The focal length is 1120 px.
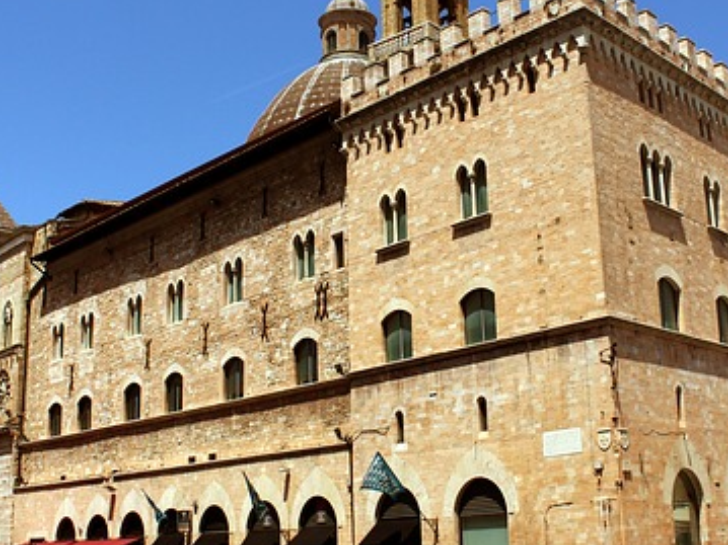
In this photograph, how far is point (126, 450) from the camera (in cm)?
3780

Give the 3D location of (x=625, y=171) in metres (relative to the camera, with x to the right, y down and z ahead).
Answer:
(5.84, -2.26, 24.57)

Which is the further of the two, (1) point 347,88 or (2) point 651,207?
(1) point 347,88

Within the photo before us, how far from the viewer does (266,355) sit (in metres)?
32.6

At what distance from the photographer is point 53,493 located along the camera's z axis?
41432mm

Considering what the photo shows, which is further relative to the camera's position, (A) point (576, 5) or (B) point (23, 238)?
(B) point (23, 238)

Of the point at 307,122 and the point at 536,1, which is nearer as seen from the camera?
the point at 536,1

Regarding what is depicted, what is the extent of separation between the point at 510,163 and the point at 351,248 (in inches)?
225

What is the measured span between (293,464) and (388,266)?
6.40 meters

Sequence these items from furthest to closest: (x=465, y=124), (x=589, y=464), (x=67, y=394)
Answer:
1. (x=67, y=394)
2. (x=465, y=124)
3. (x=589, y=464)

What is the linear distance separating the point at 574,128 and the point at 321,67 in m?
28.3

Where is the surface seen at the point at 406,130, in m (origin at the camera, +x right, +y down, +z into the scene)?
(1.08, -3.58, 28.06)

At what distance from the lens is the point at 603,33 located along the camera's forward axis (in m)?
24.6

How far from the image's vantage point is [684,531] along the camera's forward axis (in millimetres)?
24176

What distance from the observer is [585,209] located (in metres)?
23.4

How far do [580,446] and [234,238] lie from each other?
608 inches

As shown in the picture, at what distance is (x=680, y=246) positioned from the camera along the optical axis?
26.0 metres

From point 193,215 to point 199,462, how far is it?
8.02 metres

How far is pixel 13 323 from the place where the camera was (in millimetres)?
46605

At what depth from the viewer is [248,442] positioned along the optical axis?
32.6m

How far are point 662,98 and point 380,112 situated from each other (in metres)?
7.17

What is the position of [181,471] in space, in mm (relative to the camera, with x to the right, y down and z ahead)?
(-5537, 6042, 34829)

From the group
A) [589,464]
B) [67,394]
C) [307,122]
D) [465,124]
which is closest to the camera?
[589,464]
